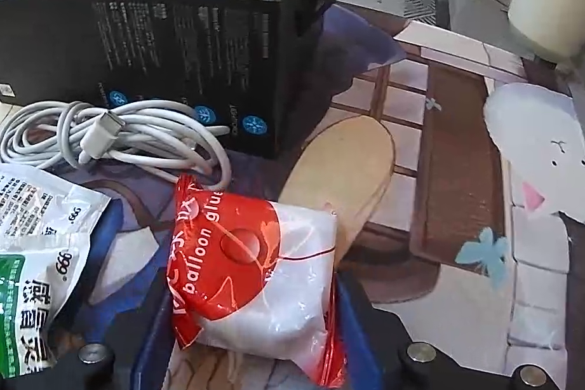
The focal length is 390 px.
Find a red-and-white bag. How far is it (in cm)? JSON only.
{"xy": [249, 266], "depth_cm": 10.9}
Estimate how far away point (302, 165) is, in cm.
16.6
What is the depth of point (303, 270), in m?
0.11
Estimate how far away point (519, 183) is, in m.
0.16
